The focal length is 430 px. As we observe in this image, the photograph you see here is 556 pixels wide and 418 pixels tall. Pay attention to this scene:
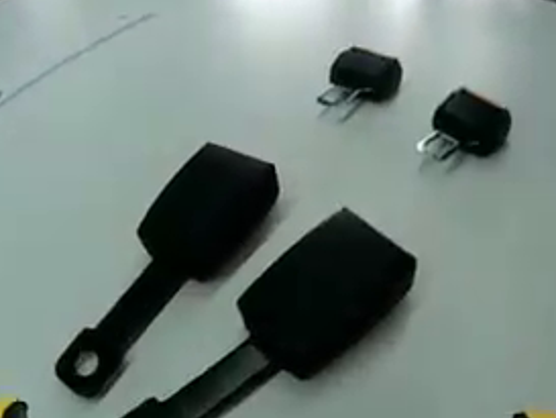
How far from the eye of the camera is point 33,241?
231mm

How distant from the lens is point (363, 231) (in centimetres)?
19.3

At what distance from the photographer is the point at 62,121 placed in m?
0.319

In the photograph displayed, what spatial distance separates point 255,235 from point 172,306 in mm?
61

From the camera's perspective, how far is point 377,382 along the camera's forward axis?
176mm

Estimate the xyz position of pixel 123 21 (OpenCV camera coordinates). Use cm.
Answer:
(-18.8, -22.9, 46.7)

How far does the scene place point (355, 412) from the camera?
0.166 meters

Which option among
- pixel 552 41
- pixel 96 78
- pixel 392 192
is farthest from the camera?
pixel 552 41

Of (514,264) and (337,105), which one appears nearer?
(514,264)

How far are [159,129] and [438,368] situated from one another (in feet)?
0.795

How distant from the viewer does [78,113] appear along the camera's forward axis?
1.073 ft

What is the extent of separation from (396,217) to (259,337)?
10.9 cm

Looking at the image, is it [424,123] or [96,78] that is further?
[96,78]

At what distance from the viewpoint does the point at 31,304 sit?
0.201 meters

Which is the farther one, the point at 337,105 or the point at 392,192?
the point at 337,105

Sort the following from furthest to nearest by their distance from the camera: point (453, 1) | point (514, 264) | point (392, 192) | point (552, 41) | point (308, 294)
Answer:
point (453, 1), point (552, 41), point (392, 192), point (514, 264), point (308, 294)

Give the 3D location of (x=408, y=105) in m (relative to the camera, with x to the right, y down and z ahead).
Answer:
(0.102, -0.080, 0.318)

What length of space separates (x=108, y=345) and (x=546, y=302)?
8.80 inches

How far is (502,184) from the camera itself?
257 millimetres

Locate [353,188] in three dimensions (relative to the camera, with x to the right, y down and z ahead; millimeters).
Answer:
(45, -12, 256)

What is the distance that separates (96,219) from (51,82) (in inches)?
8.42

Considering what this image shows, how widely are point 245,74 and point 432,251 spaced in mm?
221

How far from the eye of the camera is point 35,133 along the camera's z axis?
1.019ft
